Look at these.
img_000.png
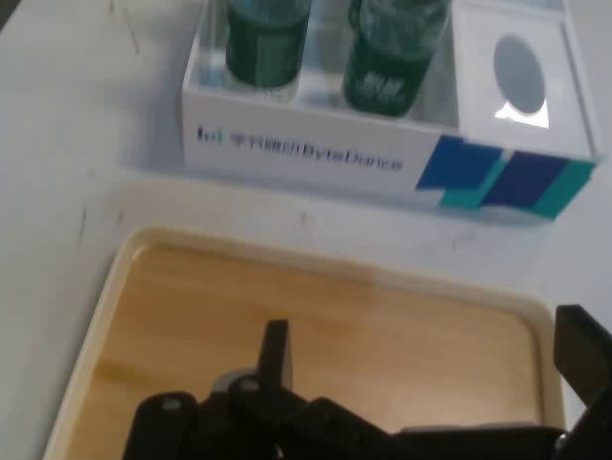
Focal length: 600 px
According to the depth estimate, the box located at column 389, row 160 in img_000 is 44 cm from the camera.
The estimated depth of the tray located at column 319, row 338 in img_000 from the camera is 40 cm.
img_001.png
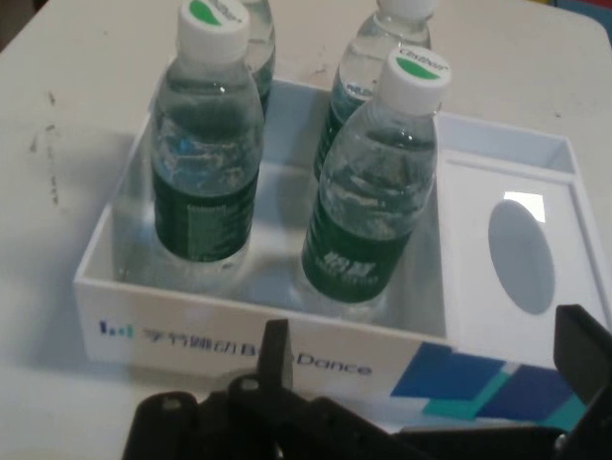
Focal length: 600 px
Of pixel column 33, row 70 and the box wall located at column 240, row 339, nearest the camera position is the box wall located at column 240, row 339.
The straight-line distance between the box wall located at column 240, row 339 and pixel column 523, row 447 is 23 cm.
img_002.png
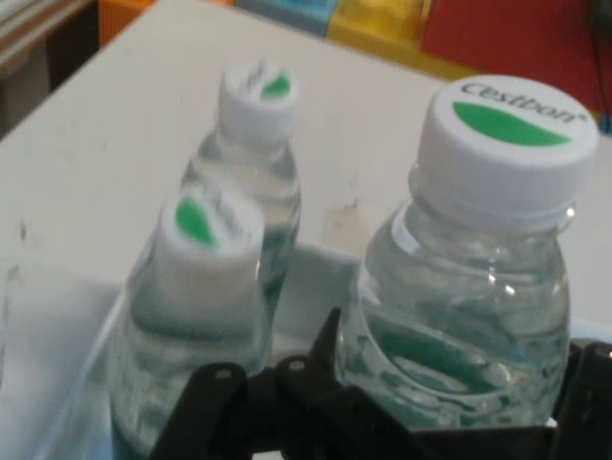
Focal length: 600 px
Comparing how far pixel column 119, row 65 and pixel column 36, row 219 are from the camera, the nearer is pixel column 36, row 219.
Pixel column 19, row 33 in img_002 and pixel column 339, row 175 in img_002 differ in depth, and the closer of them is pixel column 339, row 175 in img_002.
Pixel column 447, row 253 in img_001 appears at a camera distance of 36 cm.
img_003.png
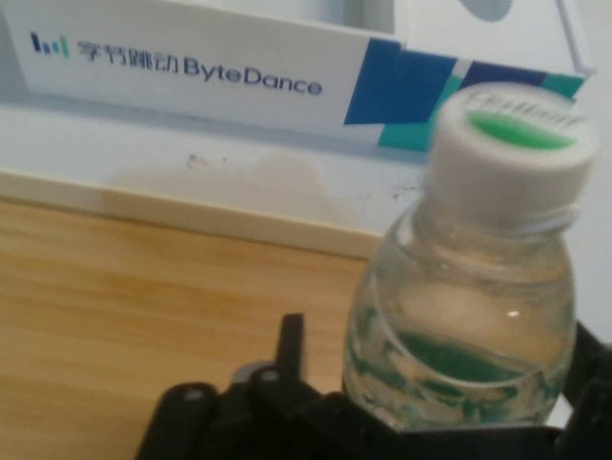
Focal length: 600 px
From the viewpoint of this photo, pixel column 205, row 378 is 27 cm away.
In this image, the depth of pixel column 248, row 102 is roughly 34 cm.
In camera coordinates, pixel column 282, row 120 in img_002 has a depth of 24 cm.
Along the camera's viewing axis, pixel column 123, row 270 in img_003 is 29 cm out.
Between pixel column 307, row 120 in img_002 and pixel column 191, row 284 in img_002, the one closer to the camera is pixel column 191, row 284 in img_002.
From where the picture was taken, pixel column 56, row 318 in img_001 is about 36 cm away.
